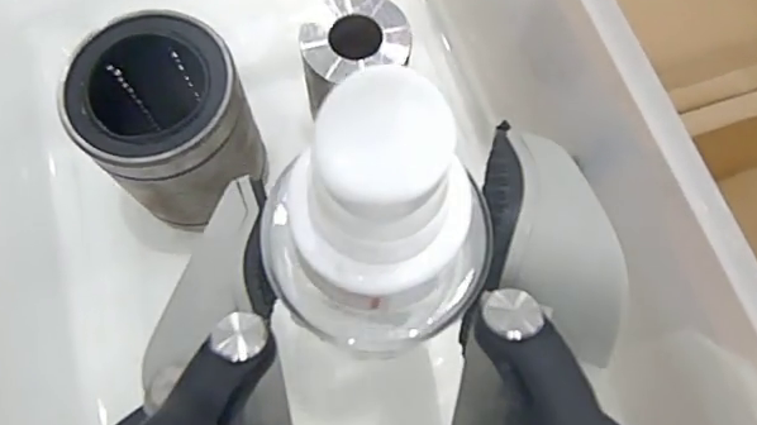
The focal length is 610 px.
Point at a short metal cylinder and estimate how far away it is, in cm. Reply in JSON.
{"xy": [155, 101], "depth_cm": 20.7}
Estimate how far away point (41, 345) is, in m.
0.21
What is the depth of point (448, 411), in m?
0.21
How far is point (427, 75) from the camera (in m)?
0.26
